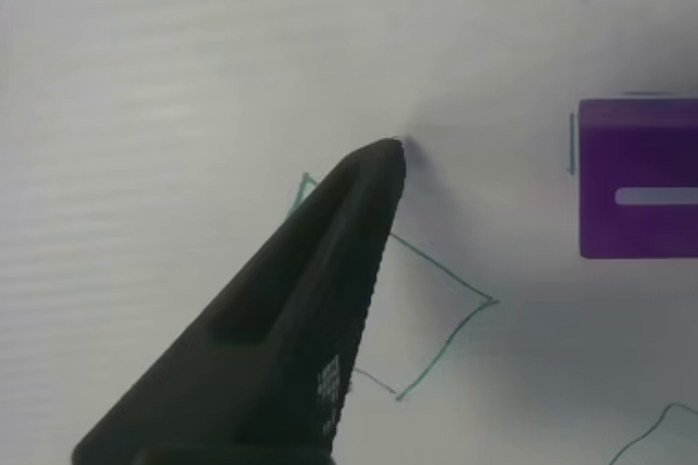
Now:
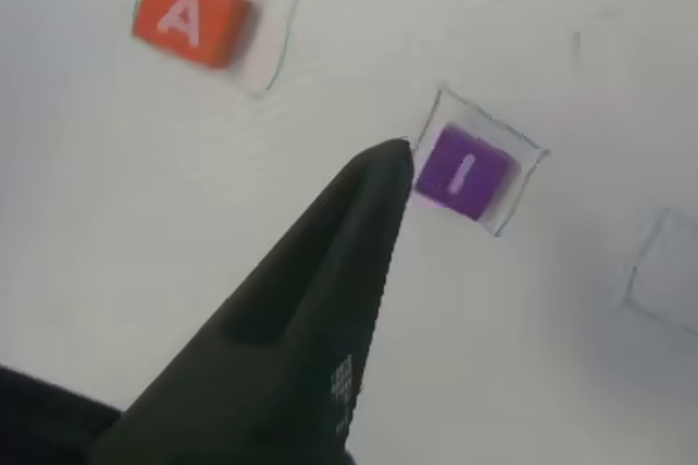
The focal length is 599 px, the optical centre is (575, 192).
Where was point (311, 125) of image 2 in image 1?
[64, 206]
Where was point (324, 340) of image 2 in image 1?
on the gripper
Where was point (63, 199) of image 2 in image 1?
out of view
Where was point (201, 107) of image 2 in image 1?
out of view
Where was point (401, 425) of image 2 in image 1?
out of view
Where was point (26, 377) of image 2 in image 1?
out of view
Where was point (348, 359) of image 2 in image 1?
on the gripper
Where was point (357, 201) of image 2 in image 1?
on the gripper
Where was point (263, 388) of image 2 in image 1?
on the gripper
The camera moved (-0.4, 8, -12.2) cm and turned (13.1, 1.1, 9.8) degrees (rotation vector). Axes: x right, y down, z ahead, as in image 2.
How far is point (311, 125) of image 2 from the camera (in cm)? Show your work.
Match in image 1: (64, 206)
Lens distortion: too large to triangulate
Depth ≈ 24.7 cm
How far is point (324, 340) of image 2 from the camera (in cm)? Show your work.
Match in image 1: it moves with the camera, so can't triangulate
Depth ≈ 8.6 cm
